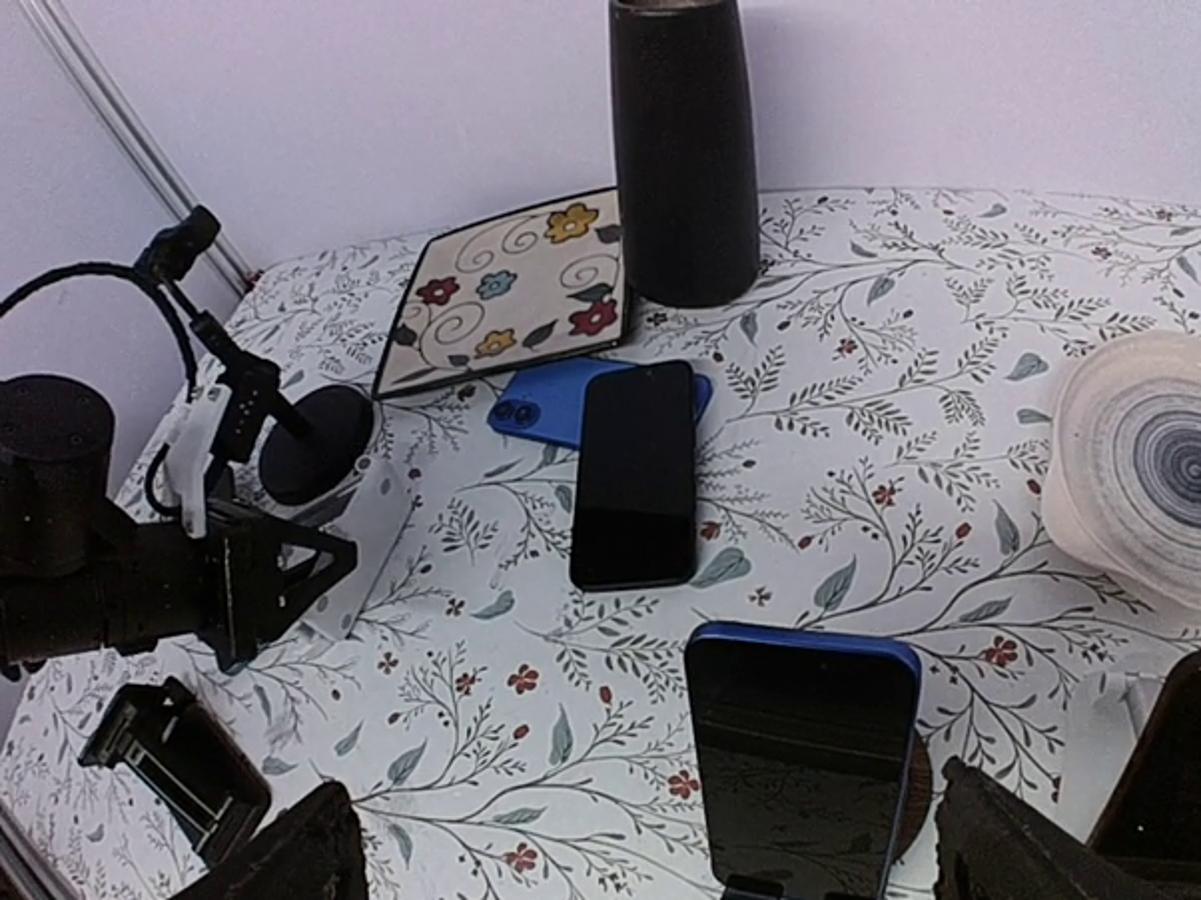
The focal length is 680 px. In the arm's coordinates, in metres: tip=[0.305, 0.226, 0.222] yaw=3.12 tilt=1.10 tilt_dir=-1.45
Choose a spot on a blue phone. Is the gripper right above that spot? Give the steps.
Blue phone: pixel (804, 717)
Where the gripper would land: (774, 871)
Gap right in the image: about 0.020 m
Gap up in the image: about 0.041 m
Image right, in the arm's axes = (cos(yaw), sin(yaw)) = (cos(3.12), sin(3.12)) = (-1.000, 0.022)
Image up, in the arm's axes = (-sin(yaw), cos(yaw)) = (-0.022, -1.000)
Move = gap right * image right + gap up * image up = 0.020 * (-1.000, 0.022) + 0.041 * (-0.022, -1.000) = (-0.021, -0.041) m
Goal = tip + move = (0.305, 0.226) + (-0.021, -0.041) = (0.284, 0.185) m
Distance to move = sqrt((-0.021)^2 + (-0.041)^2) = 0.046 m
Lined up (within 0.02 m)? 0.046 >= 0.02, so no
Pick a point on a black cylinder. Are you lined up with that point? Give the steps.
Black cylinder: pixel (681, 78)
Where the gripper would land: (774, 871)
Gap right in the image: about 0.017 m, ignoring height (the point only appears left of the landing spot because of the viewpoint)
Gap up in the image: about 0.355 m
Image right, in the arm's axes = (cos(yaw), sin(yaw)) = (cos(3.12), sin(3.12)) = (-1.000, 0.022)
Image up, in the arm's axes = (-sin(yaw), cos(yaw)) = (-0.022, -1.000)
Move = gap right * image right + gap up * image up = 0.017 * (-1.000, 0.022) + 0.355 * (-0.022, -1.000) = (-0.025, -0.355) m
Goal = tip + move = (0.305, 0.226) + (-0.025, -0.355) = (0.280, -0.129) m
Distance to move = sqrt((-0.025)^2 + (-0.355)^2) = 0.356 m
Lined up (within 0.02 m)? 0.356 >= 0.02, so no
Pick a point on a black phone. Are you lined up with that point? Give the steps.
Black phone: pixel (635, 469)
Where the gripper would land: (774, 871)
Gap right in the image: about -0.060 m
Gap up in the image: about 0.223 m
Image right, in the arm's axes = (cos(yaw), sin(yaw)) = (cos(3.12), sin(3.12)) = (-1.000, 0.022)
Image up, in the arm's axes = (-sin(yaw), cos(yaw)) = (-0.022, -1.000)
Move = gap right * image right + gap up * image up = -0.060 * (-1.000, 0.022) + 0.223 * (-0.022, -1.000) = (0.055, -0.224) m
Goal = tip + move = (0.305, 0.226) + (0.055, -0.224) = (0.360, 0.002) m
Distance to move = sqrt(0.055^2 + (-0.224)^2) = 0.231 m
Lined up (within 0.02 m)? 0.231 >= 0.02, so no
